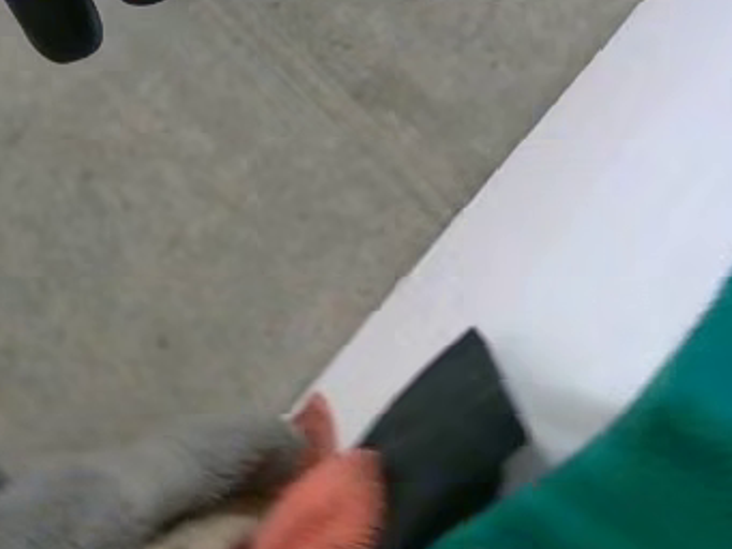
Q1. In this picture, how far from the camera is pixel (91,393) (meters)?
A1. approx. 0.575 m

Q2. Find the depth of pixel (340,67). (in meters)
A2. approx. 0.611 m

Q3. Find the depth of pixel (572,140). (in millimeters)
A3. approx. 559 mm

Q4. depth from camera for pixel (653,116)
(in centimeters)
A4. approx. 47.3 cm

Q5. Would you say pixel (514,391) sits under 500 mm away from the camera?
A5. yes

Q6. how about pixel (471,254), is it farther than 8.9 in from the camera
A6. yes

